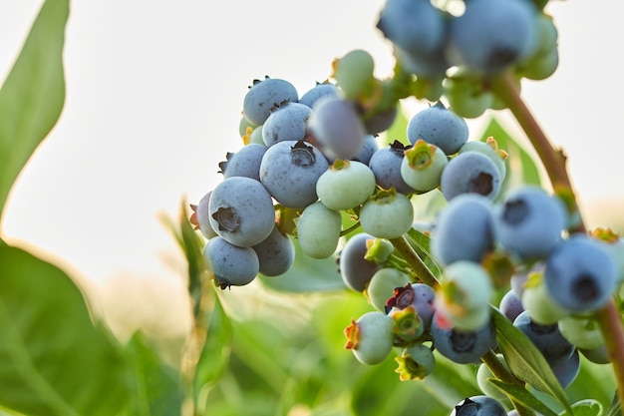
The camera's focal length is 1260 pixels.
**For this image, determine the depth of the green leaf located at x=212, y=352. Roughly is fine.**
Somewhere near 11 inches.

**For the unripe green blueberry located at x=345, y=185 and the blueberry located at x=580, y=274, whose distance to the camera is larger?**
The unripe green blueberry.

